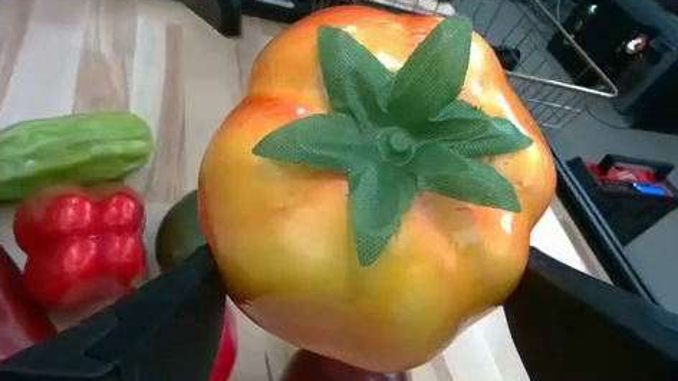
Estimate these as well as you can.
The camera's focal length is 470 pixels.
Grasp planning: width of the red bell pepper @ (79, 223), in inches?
2.4 inches
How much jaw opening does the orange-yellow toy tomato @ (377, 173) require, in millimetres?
63 millimetres
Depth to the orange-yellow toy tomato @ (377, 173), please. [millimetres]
81 millimetres
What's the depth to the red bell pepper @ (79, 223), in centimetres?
22.4 centimetres
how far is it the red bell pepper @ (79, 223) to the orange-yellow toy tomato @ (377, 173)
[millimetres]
193 millimetres
